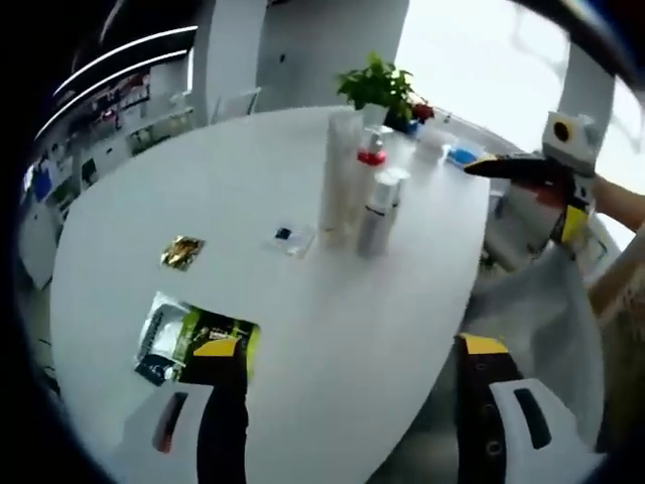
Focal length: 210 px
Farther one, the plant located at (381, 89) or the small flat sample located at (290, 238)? the plant
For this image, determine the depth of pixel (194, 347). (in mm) approximately 175 millimetres
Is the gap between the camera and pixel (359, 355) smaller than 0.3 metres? yep
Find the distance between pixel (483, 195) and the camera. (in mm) approximately 592 millimetres
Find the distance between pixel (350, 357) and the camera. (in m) approximately 0.209 metres
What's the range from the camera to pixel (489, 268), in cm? approximately 133.3 centimetres
